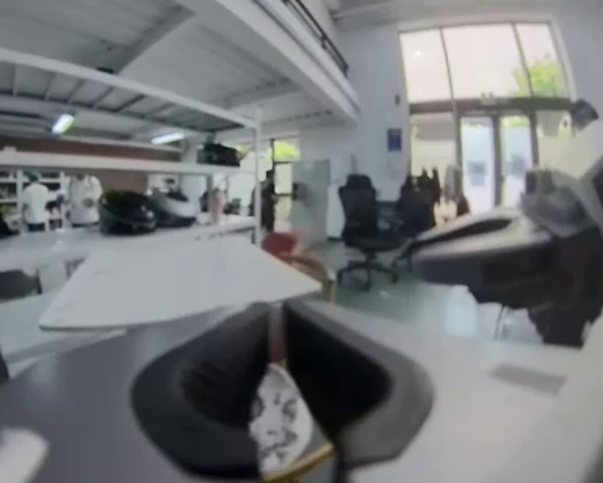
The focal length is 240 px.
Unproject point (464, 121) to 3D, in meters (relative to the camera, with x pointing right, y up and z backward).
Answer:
(2.928, 1.935, -3.387)

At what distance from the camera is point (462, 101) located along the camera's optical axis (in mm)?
3273

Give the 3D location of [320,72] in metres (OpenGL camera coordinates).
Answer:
(0.291, 2.156, -2.556)

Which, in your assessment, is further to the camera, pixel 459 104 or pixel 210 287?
pixel 459 104

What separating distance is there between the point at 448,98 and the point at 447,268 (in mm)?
4776

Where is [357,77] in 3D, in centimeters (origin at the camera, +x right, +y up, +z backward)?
(117.0, 308.5, -380.0)

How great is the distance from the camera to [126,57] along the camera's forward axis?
166.0 centimetres

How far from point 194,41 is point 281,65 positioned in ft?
3.170

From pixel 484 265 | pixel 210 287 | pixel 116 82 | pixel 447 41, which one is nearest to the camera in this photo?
pixel 484 265

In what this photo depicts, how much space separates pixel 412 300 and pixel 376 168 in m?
2.739

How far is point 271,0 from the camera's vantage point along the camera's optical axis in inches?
54.02

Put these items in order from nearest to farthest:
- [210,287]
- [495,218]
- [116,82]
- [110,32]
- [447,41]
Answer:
[495,218]
[210,287]
[116,82]
[110,32]
[447,41]

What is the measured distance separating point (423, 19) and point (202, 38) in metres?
4.070

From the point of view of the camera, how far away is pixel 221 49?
1.936 metres

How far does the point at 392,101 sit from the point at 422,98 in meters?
0.560

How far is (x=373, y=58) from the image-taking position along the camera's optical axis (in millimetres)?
3595

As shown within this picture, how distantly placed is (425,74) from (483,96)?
111.7 cm

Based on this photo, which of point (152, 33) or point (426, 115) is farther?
point (426, 115)

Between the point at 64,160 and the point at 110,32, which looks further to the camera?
the point at 110,32

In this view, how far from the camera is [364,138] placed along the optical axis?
13.302 feet

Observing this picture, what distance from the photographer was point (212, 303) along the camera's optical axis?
55.2 cm

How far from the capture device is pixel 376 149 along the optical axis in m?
4.012

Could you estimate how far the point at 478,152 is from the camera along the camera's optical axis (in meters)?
3.425
